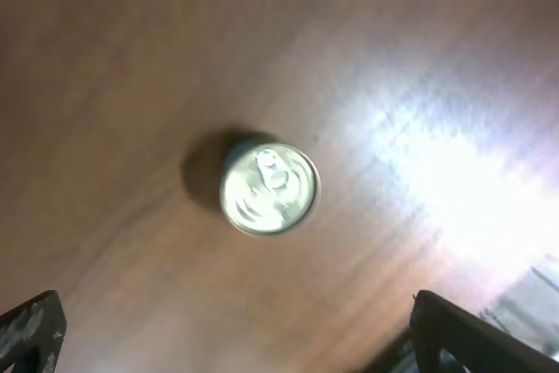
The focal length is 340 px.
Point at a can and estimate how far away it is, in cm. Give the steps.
Position in the image: (269, 185)
Endpoints: (221, 179), (317, 198)
Apparent size = √((317 − 221)² + (198 − 179)²) = 98 px
Physical size ≈ 7.7 cm
Distance from the camera = focal length × physical size / apparent size = 340 × 7.7 / 98 = 26.7 cm
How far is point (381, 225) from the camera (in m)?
0.323
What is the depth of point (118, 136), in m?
0.253
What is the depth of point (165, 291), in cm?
31.0
